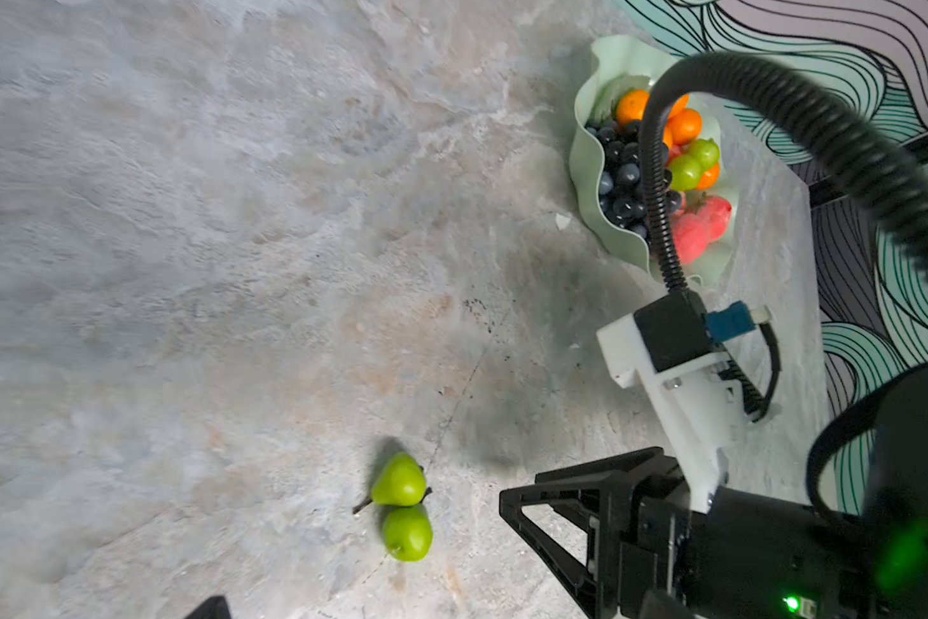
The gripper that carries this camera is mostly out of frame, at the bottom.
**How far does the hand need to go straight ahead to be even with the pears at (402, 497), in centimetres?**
13.6cm

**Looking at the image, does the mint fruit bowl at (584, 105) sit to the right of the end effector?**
yes

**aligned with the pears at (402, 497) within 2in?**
no

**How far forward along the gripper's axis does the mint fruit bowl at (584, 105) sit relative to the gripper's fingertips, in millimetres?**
351mm

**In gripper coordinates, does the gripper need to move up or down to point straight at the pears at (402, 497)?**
down

